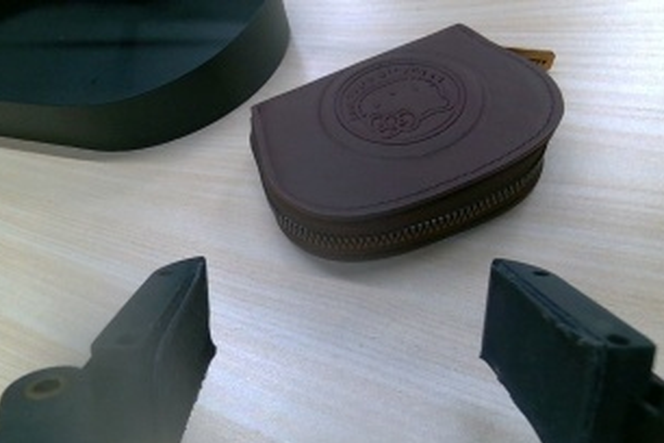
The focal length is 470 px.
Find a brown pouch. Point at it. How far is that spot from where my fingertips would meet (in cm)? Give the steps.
Where the fingertips would meet: pixel (342, 287), depth: about 11.2 cm
Brown pouch: pixel (400, 146), depth: about 16.4 cm
Forward = object depth - fingertip depth = 16.4 - 11.2 = 5.2 cm
Right of the fingertips: about 2.4 cm
Down from the fingertips: about -4.6 cm
Distance = sqrt(forward^2 + right^2 + down^2) = sqrt(5.2^2 + 2.4^2 + (-4.6)^2) = 7.3 cm
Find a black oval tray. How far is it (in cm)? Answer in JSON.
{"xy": [105, 74], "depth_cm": 28.7}
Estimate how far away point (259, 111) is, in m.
0.192
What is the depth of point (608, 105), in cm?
18.7
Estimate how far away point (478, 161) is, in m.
0.152
